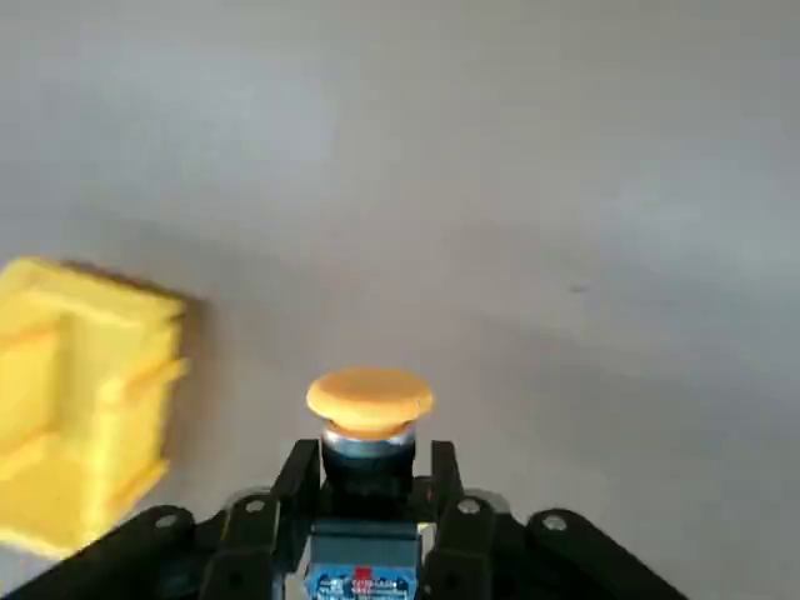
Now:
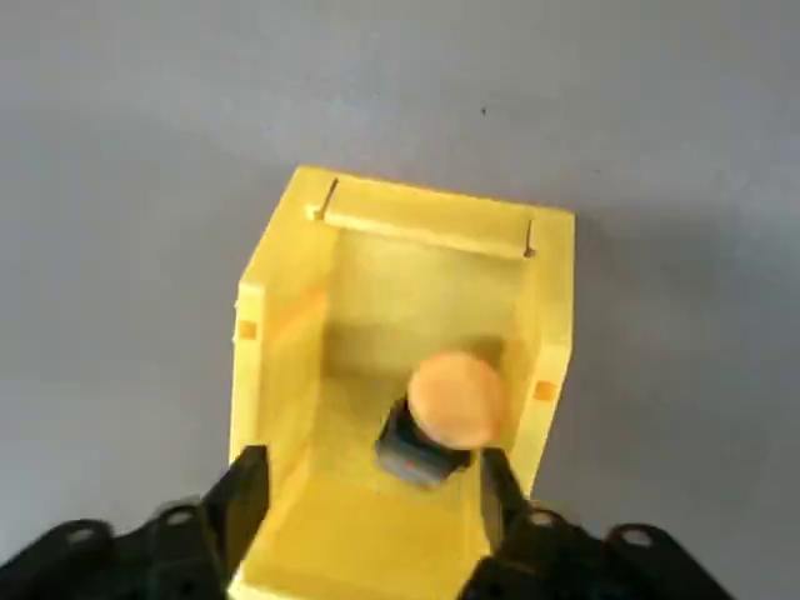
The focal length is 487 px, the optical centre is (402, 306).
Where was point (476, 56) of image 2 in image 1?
[140, 198]
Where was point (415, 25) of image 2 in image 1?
[105, 175]
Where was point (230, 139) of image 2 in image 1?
out of view
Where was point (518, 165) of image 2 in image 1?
[166, 264]
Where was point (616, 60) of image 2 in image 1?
[216, 212]
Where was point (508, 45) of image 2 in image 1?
[157, 195]
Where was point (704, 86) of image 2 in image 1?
[264, 233]
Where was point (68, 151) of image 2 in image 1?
out of view
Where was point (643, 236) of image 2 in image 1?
[239, 314]
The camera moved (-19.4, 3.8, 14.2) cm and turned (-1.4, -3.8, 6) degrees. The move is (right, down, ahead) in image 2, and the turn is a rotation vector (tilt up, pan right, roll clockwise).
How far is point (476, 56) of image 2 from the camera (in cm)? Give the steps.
Match in image 1: (140, 198)
Lens distortion: small
Without the rotation = (140, 198) rotated by (1.4, 3.8, -6) degrees = (169, 215)
Shift in x = 169 − 476 = -307 px
Pixels from centre = 169 − 402 = -233 px
Depth = (focal length × move right − pixels from centre × move ahead) / shift = (487 × (-19.4) − (-233) × 14.2) / (-307) = (-9447.8 − (-3308.6)) / (-307) = -6139.2 / (-307) = 20.0 cm
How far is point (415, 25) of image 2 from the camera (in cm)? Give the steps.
Match in image 1: (105, 175)
Lens distortion: small
Without the rotation = (105, 175) rotated by (1.4, 3.8, -6) degrees = (134, 197)
Shift in x = 134 − 415 = -281 px
Pixels from centre = 134 − 402 = -268 px
Depth = (focal length × move right − pixels from centre × move ahead) / shift = (487 × (-19.4) − (-268) × 14.2) / (-281) = (-9447.8 − (-3805.6)) / (-281) = -5642.2 / (-281) = 20.1 cm
